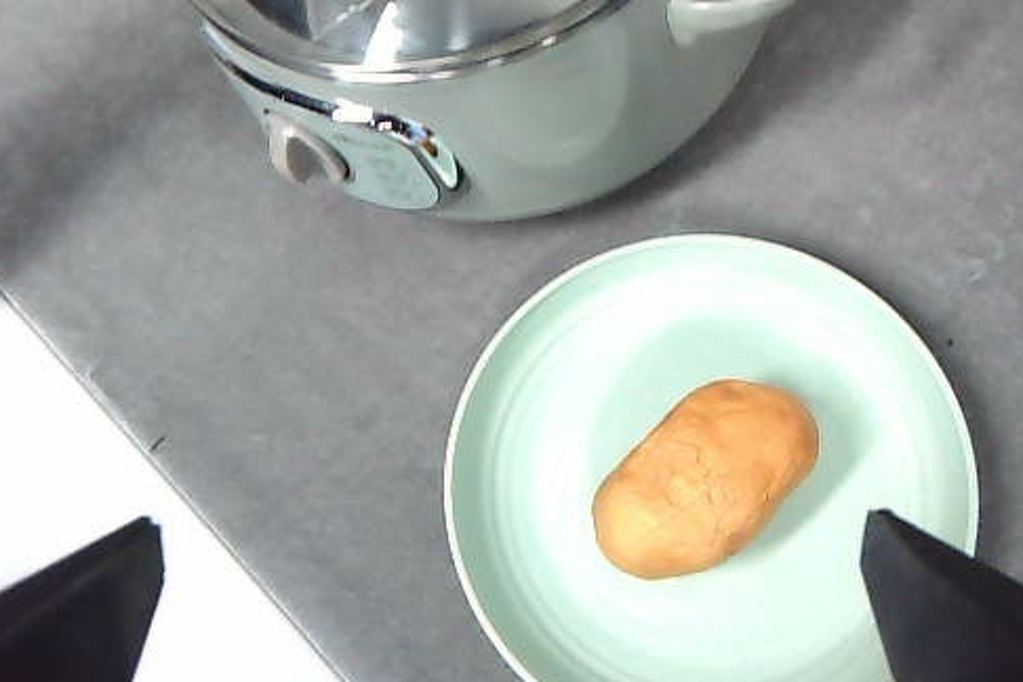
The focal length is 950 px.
Q1. How far is the pale green plate located at (750, 657) to the orange-brown potato located at (693, 493) (centimeters)? Roughly is fine. Use a full sentence.
A1. The orange-brown potato located at (693, 493) lies at a distance from the pale green plate located at (750, 657) of about 8 cm.

Q2. Does the orange-brown potato located at (693, 493) measure less than 7.8 cm from side to side? Return a boolean.
A2. True

Q3. Okay, and how long is the orange-brown potato located at (693, 493) (centimeters)? Roughly is fine. Use a full sentence.
A3. Tip to tip, the orange-brown potato located at (693, 493) measures about 9 cm.

